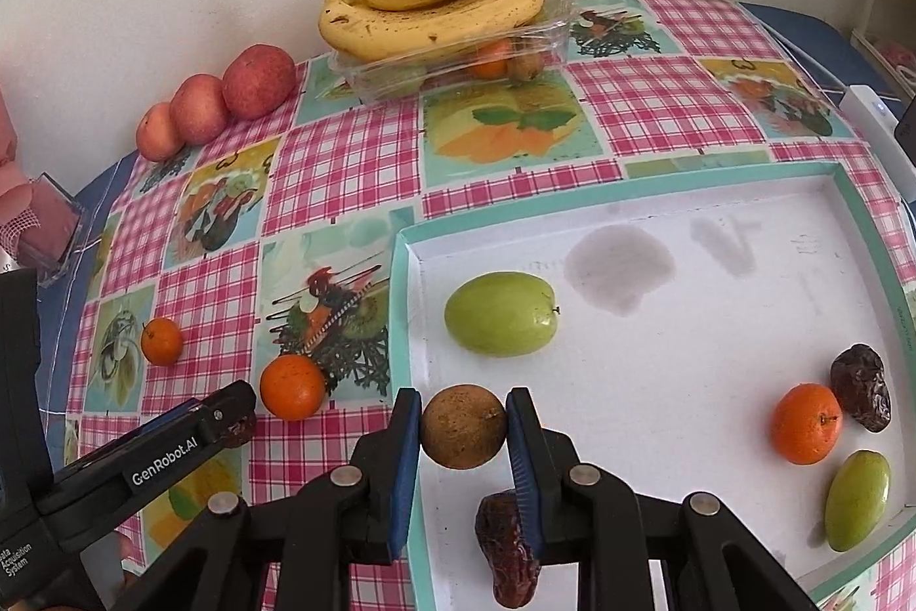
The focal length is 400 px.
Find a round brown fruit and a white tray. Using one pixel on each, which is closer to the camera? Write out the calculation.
Round brown fruit: at (464, 427), depth ≈ 10.4 cm
White tray: at (403, 319), depth ≈ 19.5 cm
Compare the depths: 10.4 < 19.5
Closer: round brown fruit
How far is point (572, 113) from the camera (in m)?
0.249
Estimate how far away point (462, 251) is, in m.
0.223
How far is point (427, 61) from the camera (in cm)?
24.1
